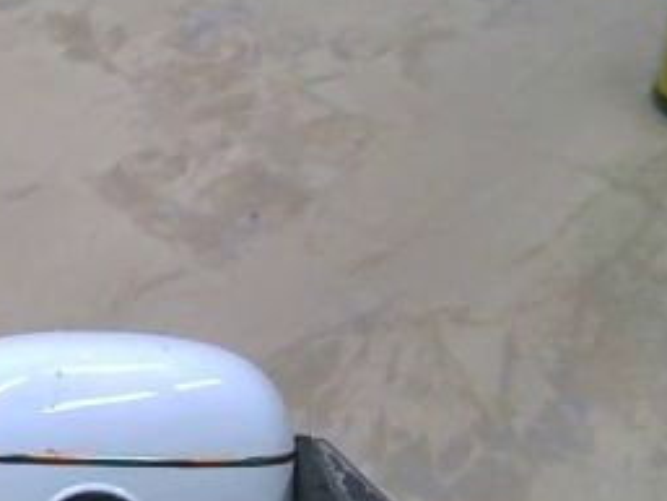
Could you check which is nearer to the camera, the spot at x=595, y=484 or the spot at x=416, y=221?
spot at x=595, y=484
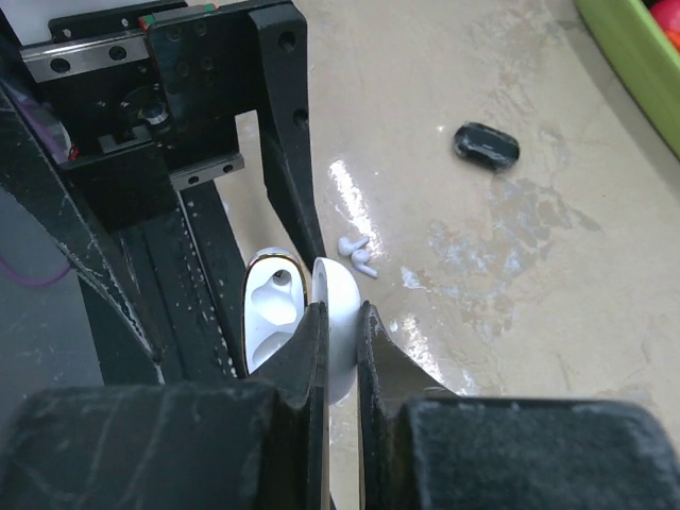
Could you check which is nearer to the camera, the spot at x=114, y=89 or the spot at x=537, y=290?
spot at x=114, y=89
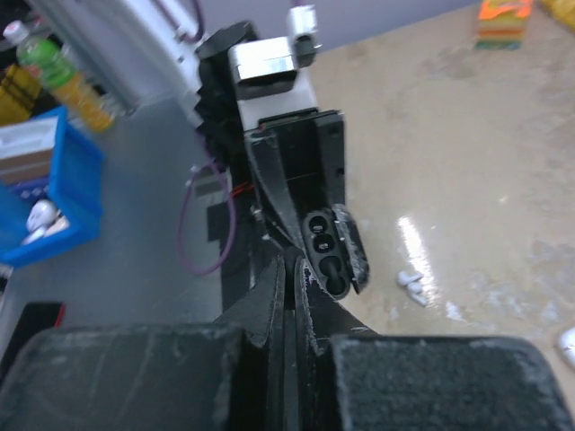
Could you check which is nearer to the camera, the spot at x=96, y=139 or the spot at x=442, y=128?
spot at x=442, y=128
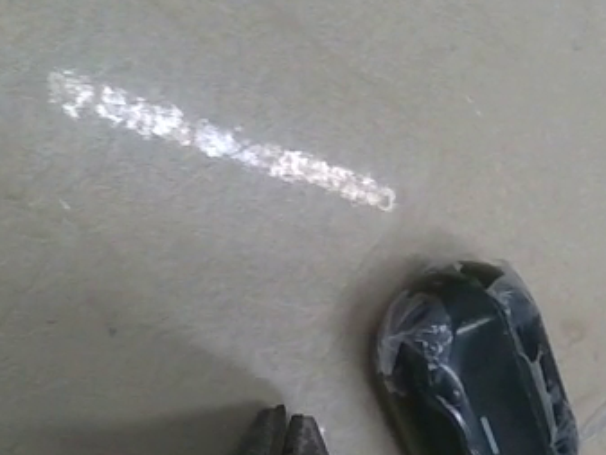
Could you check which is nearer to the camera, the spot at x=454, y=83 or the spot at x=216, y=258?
spot at x=216, y=258
